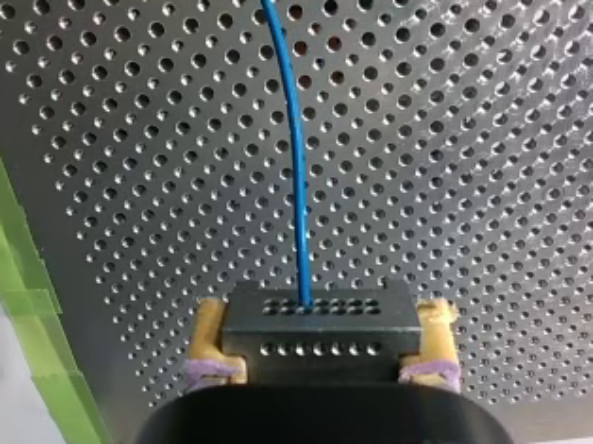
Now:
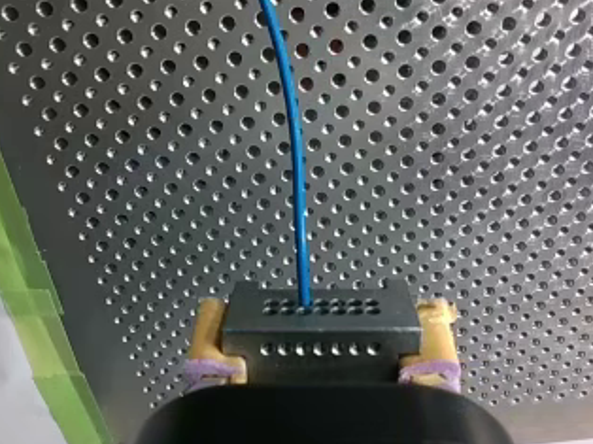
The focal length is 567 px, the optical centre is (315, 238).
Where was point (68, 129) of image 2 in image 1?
[66, 127]
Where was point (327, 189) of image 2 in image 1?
[325, 188]
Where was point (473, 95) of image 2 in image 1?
[471, 93]
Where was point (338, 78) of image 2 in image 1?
[337, 76]
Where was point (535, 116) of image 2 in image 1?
[534, 113]
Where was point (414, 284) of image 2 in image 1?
[413, 282]
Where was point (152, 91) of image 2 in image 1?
[149, 89]
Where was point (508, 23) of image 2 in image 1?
[507, 21]
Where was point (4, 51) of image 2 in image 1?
[1, 50]
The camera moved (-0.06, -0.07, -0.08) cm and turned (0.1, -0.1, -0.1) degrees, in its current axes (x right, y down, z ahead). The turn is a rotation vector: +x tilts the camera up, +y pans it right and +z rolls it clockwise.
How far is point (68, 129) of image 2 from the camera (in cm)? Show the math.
In image 1: (66, 127)
Lens distortion: small
With the camera's turn undone = (66, 127) rotated by (-0.1, 0.1, 0.1) degrees = (67, 128)
Disparity in x = 67 - 68 = -1 px, too small to triangulate
Depth ≈ 36.1 cm
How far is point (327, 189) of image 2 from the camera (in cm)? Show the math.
In image 1: (325, 188)
Lens distortion: small
With the camera's turn undone = (325, 188) rotated by (-0.1, 0.1, 0.1) degrees = (326, 189)
Disparity in x = 326 - 327 = -1 px, too small to triangulate
Depth ≈ 38.7 cm
